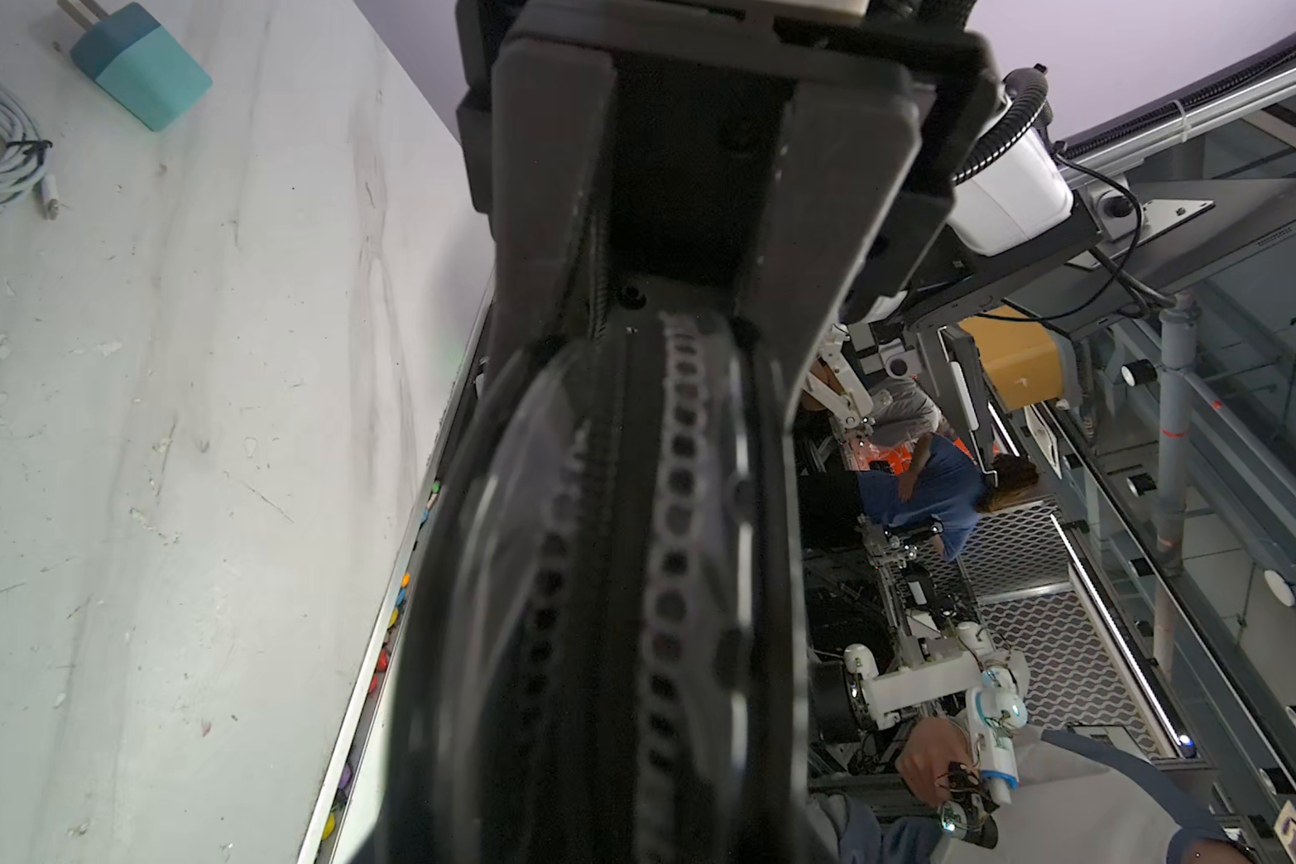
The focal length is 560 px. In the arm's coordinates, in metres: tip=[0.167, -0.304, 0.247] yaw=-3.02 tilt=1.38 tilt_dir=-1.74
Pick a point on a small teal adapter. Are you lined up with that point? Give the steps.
Small teal adapter: at (128, 51)
Going straight down, the gripper lands at: (27, 803)
Error right in the image ≈ -0.133 m (measured parallel to the ground, though from here the point appears right of the landing spot)
Error up in the image ≈ 0.274 m
Image right, in the arm's axes = (cos(yaw), sin(yaw)) = (cos(-3.02), sin(-3.02)) = (-0.993, -0.121)
Image up, in the arm's axes = (-sin(yaw), cos(yaw)) = (0.121, -0.993)
Move = error right × image right + error up × image up = -0.133 × (-0.993, -0.121) + 0.274 × (0.121, -0.993) = (0.165, -0.256) m
Goal = tip + move = (0.167, -0.304) + (0.165, -0.256) = (0.332, -0.560) m
Distance to move = √(0.165² + (-0.256)²) = 0.305 m
Lined up (within 0.02 m)? 0.305 ≥ 0.02, so no
